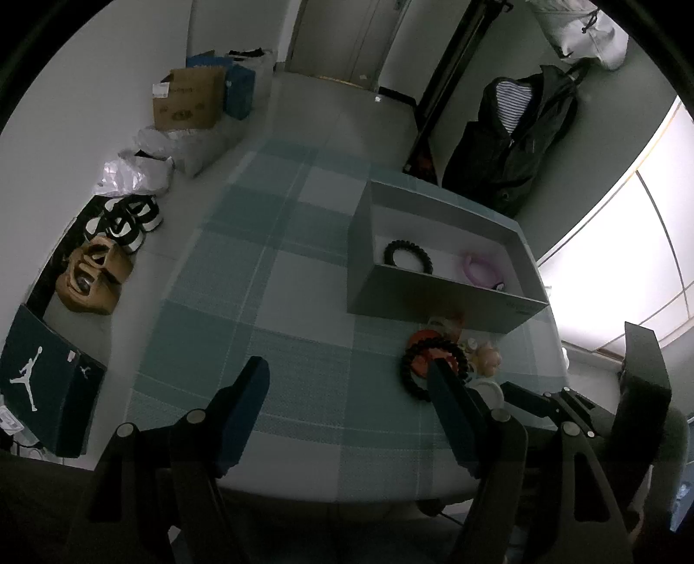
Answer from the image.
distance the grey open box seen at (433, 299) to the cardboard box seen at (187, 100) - 1.048 metres
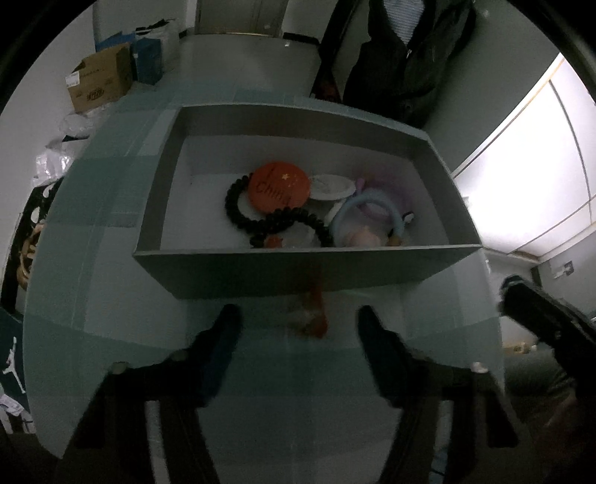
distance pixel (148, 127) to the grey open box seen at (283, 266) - 0.204 metres
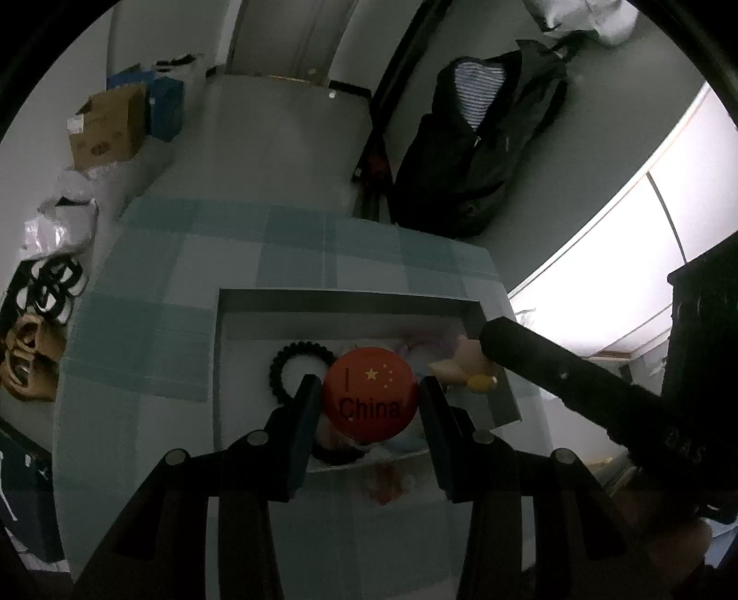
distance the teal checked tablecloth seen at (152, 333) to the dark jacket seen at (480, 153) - 0.486 metres
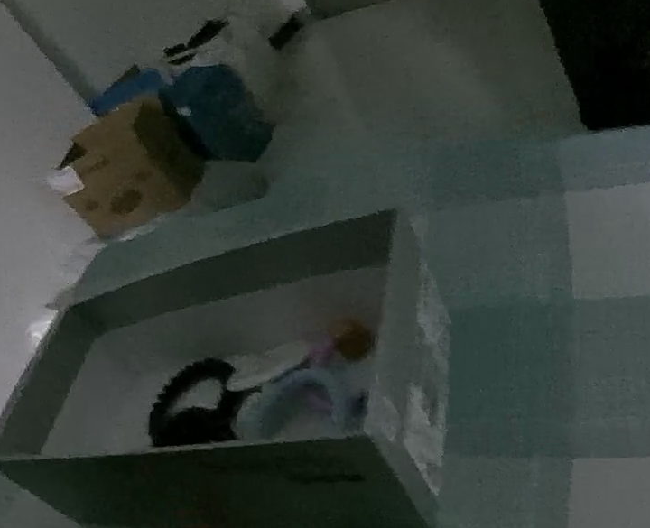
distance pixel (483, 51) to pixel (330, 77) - 0.503 metres
